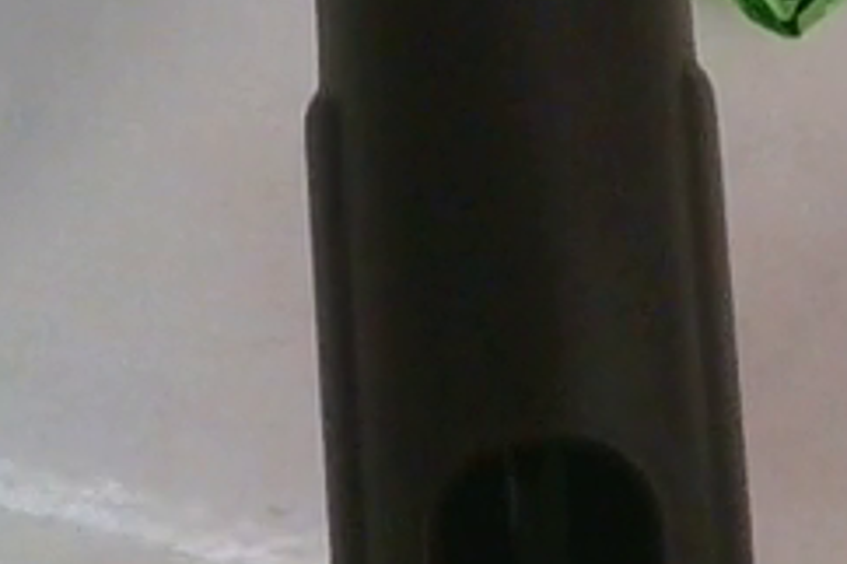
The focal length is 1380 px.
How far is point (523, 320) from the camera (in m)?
0.073
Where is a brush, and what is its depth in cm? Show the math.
Location: (502, 201)
Opposite edges: (320, 351), (732, 323)
Apparent span = sqrt((732 - 320)**2 + (351 - 323)**2) = 413 px
True span ~ 2.3 cm
Depth = focal length * true span / apparent span = 1380 * 2.3 / 413 = 7.7 cm
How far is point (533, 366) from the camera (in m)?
0.073
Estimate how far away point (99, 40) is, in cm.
21.2
